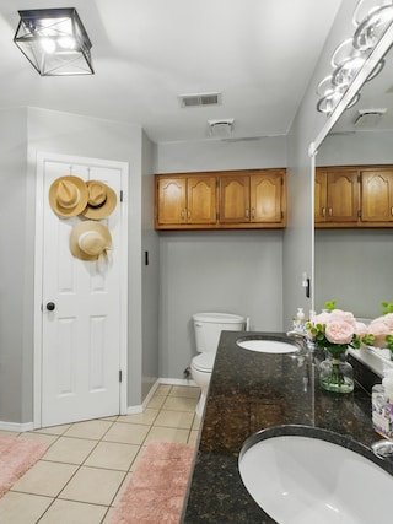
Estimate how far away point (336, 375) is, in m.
1.171
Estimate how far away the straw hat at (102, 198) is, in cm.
254.9
